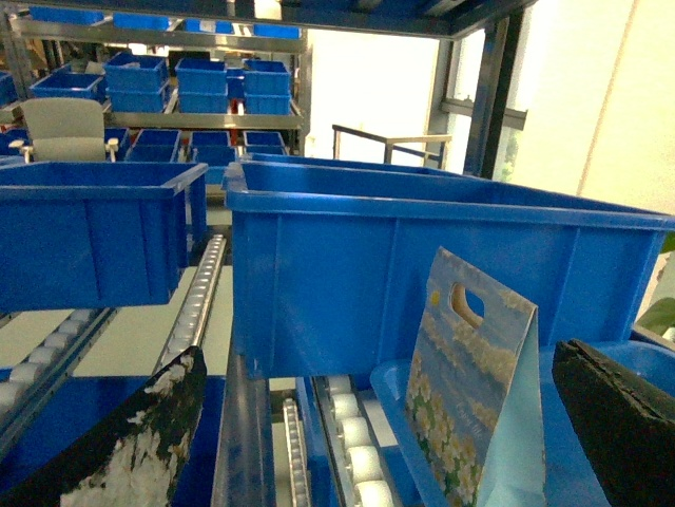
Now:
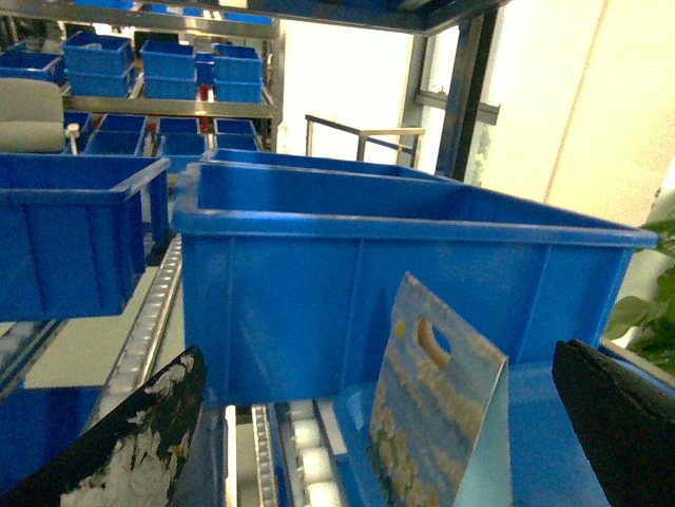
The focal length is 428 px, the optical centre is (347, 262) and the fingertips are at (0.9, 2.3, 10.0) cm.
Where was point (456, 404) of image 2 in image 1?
[489, 355]
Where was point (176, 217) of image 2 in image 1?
[231, 196]
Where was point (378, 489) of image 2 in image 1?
[416, 449]
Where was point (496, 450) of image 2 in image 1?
[528, 394]
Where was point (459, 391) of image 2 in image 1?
[492, 343]
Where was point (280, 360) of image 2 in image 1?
[321, 335]
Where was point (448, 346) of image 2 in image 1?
[481, 307]
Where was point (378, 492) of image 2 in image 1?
[417, 452]
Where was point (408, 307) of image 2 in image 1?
[443, 277]
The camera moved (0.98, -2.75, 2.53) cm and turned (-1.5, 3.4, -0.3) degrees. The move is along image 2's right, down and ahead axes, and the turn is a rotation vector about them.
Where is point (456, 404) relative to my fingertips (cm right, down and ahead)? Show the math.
Same point in image 1: (489, 355)
Lens distortion: small
With the camera's turn undone = (489, 355) rotated by (1.5, -3.4, 0.3) degrees = (460, 342)
Disparity in y = 342 - 404 = -62 px
Pixels from centre = 342 - 262 = 80 px
Depth = (focal length * move down - pixels from centre * move ahead) / disparity = (428 * (-2.75) - 80 * 2.53) / (-62) = (-1177 - 202.4) / (-62) = -1379.4 / (-62) = 22.2 cm
Right of the camera = (x - centre x) * depth / focal length = (456 - 347) * 22.2 / 428 = 5.7 cm
Down from the camera = (y - centre y) * depth / focal length = (404 - 262) * 22.2 / 428 = 7.4 cm
Offset = (right, down, depth) - fingertips = (5.7, 7.4, 22.2) - (0.9, 2.3, 10.0) = (4.8, 5.1, 12.2) cm
Is that point where the fingertips would close? no
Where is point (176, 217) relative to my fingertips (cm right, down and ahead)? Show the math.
Same point in image 1: (231, 196)
Lens distortion: small
With the camera's turn undone = (231, 196) rotated by (1.5, -3.4, 0.3) degrees = (203, 182)
Disparity in y = 182 - 217 = -35 px
Pixels from centre = 182 - 262 = -80 px
Depth = (focal length * move down - pixels from centre * move ahead) / disparity = (428 * (-2.75) - (-80) * 2.53) / (-35) = (-1177 - (-202.4)) / (-35) = -974.6 / (-35) = 27.8 cm
Right of the camera = (x - centre x) * depth / focal length = (176 - 347) * 27.8 / 428 = -11.1 cm
Down from the camera = (y - centre y) * depth / focal length = (217 - 262) * 27.8 / 428 = -2.9 cm
Offset = (right, down, depth) - fingertips = (-11.1, -2.9, 27.8) - (0.9, 2.3, 10.0) = (-12.0, -5.2, 17.8) cm
Is that point where the fingertips would close? no
